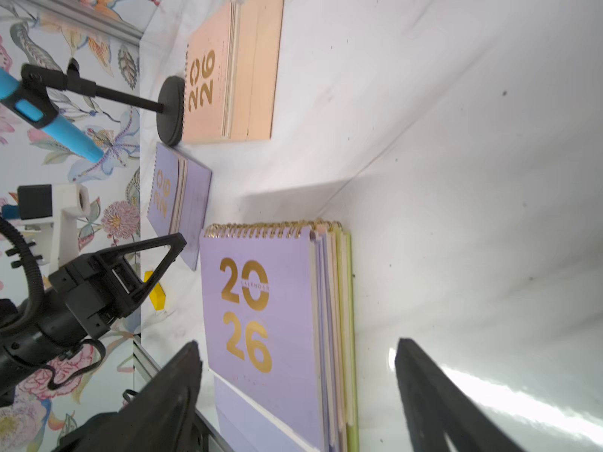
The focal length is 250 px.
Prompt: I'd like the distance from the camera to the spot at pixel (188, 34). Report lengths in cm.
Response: I'd say 41.5 centimetres.

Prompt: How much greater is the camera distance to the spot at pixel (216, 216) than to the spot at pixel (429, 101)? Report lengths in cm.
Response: 19.2 centimetres behind.

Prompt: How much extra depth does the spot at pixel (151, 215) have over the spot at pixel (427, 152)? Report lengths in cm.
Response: Depth difference is 33.9 centimetres.

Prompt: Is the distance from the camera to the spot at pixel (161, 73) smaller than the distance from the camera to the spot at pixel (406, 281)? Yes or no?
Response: no

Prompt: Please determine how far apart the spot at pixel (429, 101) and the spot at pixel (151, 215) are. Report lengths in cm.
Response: Around 51.7 centimetres.

